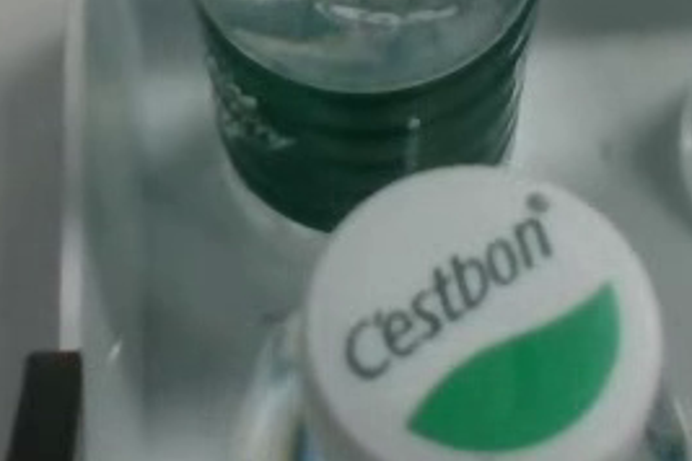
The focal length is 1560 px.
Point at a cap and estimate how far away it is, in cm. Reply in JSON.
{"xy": [483, 332], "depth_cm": 13.9}
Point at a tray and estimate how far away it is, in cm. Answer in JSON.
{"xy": [177, 286], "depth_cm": 33.0}
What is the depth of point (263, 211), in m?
0.315
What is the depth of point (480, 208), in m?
0.144
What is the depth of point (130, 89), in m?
0.330
